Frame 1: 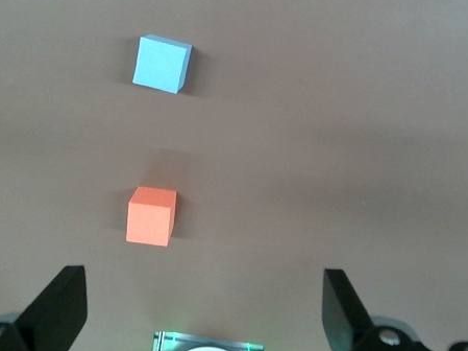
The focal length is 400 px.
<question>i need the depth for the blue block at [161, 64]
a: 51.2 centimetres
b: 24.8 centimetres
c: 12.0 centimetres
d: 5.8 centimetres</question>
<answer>a</answer>
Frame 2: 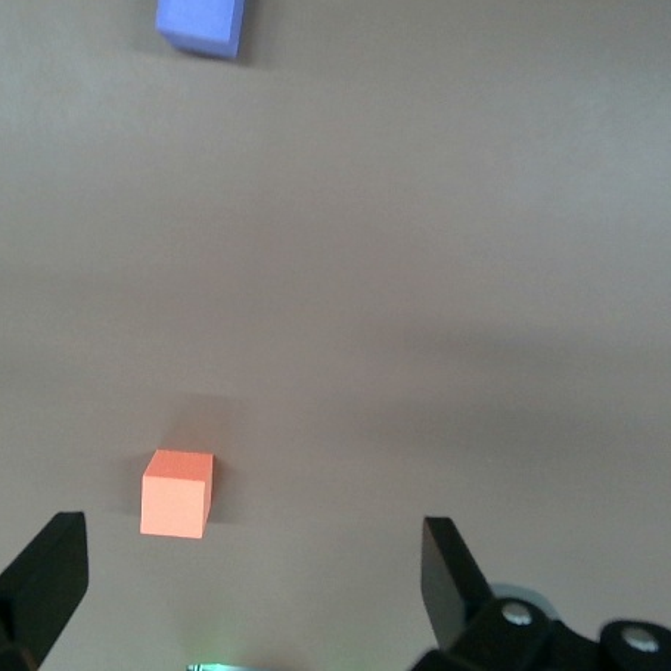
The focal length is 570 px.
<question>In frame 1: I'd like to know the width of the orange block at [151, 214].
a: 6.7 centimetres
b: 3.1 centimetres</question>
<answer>a</answer>
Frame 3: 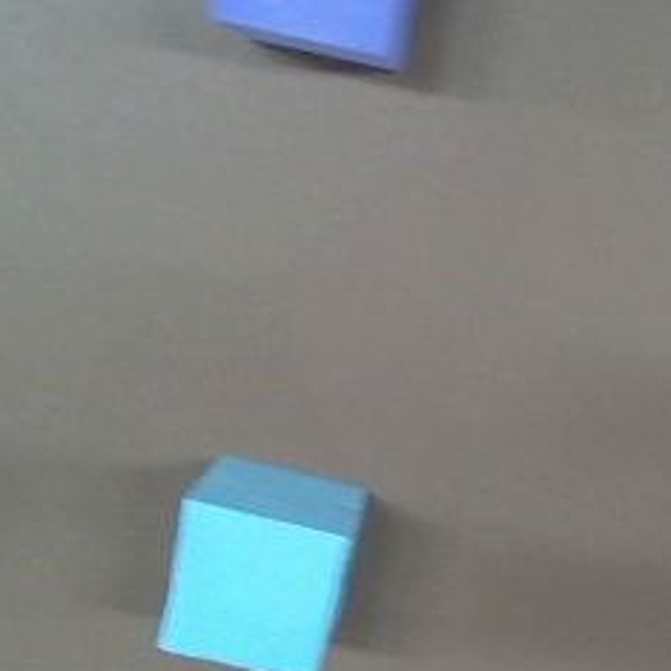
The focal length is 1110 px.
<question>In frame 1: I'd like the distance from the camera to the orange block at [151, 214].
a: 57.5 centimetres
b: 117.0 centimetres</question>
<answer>a</answer>
